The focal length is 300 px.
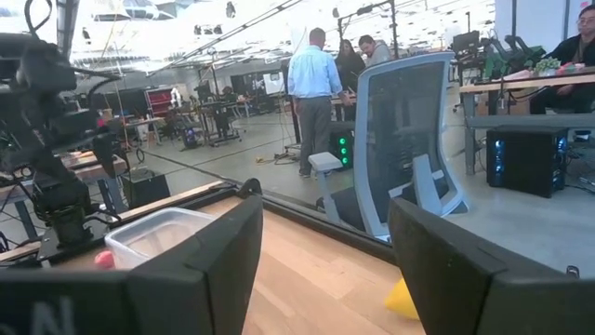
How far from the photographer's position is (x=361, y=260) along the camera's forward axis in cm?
44.6

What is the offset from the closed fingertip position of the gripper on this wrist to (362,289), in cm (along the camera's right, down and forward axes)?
(7.3, 14.0, 27.5)

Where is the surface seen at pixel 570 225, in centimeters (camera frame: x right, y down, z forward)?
(174.9, 38.0, 190.2)

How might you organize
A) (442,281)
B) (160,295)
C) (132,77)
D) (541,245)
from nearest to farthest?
(160,295) < (442,281) < (541,245) < (132,77)

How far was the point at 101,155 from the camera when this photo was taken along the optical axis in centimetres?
55.6

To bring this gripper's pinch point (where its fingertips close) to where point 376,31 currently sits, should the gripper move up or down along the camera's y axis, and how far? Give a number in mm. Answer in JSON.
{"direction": "up", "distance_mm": 1829}

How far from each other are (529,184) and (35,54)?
2945 mm

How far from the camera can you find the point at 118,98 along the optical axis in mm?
4419

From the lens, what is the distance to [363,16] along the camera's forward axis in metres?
4.00

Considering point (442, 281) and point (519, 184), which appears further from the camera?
point (519, 184)

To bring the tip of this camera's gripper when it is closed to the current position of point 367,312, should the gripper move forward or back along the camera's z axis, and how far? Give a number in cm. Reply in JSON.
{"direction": "forward", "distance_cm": 23.5}

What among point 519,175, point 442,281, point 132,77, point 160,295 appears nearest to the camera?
point 160,295

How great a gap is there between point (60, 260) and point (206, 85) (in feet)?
14.96

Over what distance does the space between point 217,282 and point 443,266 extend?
5.4 cm

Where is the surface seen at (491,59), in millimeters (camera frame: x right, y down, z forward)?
(1711, -940, 2616)

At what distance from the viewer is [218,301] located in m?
0.07

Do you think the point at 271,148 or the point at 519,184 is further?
the point at 271,148

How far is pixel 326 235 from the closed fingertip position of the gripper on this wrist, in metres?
0.44

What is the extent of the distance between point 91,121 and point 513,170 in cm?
285.9

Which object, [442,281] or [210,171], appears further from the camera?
[210,171]

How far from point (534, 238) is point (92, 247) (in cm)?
226.6

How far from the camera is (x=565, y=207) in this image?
6.984 feet

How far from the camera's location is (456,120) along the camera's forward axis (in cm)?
446.9

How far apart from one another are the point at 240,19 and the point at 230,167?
7.595 ft

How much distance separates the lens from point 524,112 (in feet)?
8.43

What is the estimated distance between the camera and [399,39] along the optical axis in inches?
160.68

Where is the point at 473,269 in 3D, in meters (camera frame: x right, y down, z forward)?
(0.037, 0.022, 0.063)
